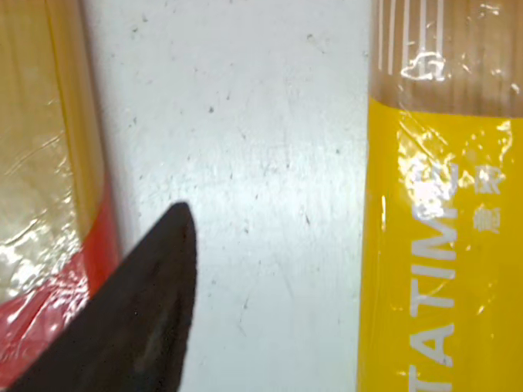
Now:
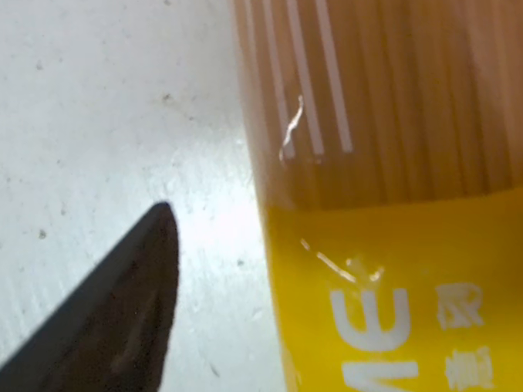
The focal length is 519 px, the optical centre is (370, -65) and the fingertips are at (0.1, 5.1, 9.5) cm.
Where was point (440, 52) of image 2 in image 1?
[499, 35]
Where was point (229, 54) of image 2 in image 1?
[357, 15]
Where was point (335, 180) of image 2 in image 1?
[423, 95]
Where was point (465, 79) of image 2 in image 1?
[510, 55]
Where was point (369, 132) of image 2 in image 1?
[450, 72]
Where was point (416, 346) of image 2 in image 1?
[457, 200]
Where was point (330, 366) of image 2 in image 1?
[403, 205]
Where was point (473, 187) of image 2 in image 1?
[505, 113]
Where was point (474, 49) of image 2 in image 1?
[518, 40]
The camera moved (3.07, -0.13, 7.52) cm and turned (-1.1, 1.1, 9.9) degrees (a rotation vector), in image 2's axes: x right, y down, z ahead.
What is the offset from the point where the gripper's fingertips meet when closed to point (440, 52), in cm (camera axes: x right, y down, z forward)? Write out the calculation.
Match in image 1: (499, 35)
Lens distortion: small
Corrected for the turn = (499, 35) rotated by (1.1, -1.1, -9.9) degrees = (502, 2)
Disparity in x = 502 - 440 = 62 px
Pixels from centre = 502 - 370 = 132 px
Depth = (focal length · move right - pixels from centre · move ahead) / disparity = (519 · 3.07 - 132 · 7.52) / 62 = (1593.33 - 992.64) / 62 = 600.69 / 62 = 9.7 cm
Right of the camera ≈ 1.3 cm
Down from the camera ≈ 2.0 cm
Offset = (right, down, depth) - fingertips = (1.3, 2.0, 9.7) - (0.1, 5.1, 9.5) = (1.2, -3.1, 0.2) cm
Between the fingers? no
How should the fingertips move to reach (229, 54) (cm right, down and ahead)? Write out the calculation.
Match in image 1: (357, 15)
Lens distortion: small
Corrected for the turn = (357, 15) rotated by (1.1, -1.1, -9.9) degrees = (360, 7)
Disparity in x = 360 - 229 = 131 px
Pixels from centre = 360 - 370 = -10 px
Depth = (focal length · move right - pixels from centre · move ahead) / disparity = (519 · 3.07 - (-10) · 7.52) / 131 = (1593.33 - (-75.2)) / 131 = 1668.53 / 131 = 12.7 cm
Right of the camera ≈ -3.5 cm
Down from the camera ≈ 2.7 cm
Offset = (right, down, depth) - fingertips = (-3.5, 2.7, 12.7) - (0.1, 5.1, 9.5) = (-3.6, -2.4, 3.2) cm
Between the fingers? no
